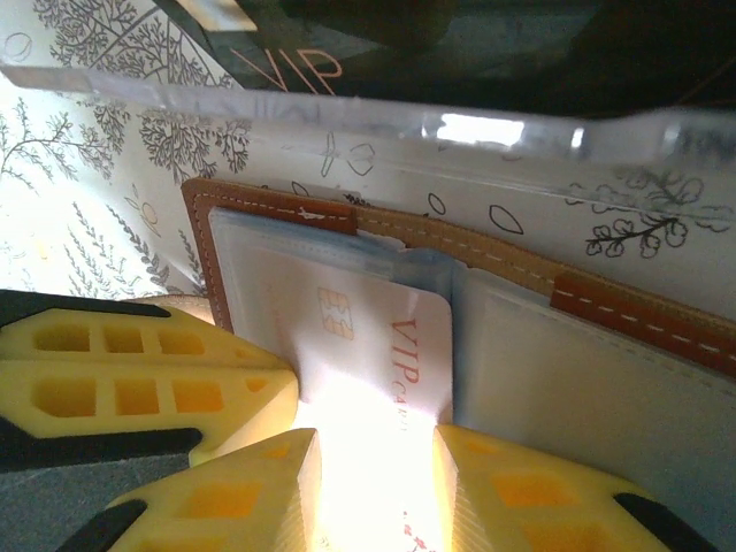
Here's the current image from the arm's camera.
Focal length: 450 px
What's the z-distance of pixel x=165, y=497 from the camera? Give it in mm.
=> 64 mm
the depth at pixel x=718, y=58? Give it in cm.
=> 5.2 cm
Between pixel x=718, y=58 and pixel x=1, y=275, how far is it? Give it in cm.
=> 37.8 cm
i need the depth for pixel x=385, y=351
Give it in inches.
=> 3.6 in
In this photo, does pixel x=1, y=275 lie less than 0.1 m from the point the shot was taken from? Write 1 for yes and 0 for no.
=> 0
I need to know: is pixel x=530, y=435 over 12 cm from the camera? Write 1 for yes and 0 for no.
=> 0
